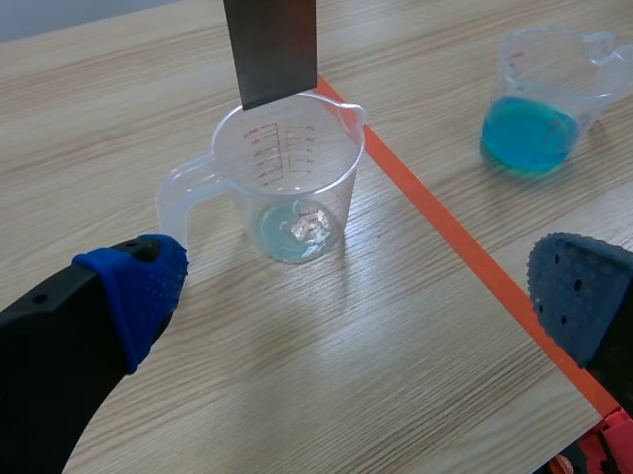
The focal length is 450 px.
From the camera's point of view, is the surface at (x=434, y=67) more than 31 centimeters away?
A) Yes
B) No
A)
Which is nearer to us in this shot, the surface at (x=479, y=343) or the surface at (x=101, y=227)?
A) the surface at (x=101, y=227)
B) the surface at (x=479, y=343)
B)
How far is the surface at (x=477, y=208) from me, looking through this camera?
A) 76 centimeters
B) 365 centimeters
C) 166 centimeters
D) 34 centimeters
D)
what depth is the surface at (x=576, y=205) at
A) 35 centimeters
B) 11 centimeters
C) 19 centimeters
A)
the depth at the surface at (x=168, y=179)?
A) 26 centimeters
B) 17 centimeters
A)
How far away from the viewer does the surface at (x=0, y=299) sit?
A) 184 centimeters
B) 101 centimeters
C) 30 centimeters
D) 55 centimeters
C)
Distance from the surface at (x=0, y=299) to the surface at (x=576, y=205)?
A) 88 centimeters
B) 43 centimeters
B)
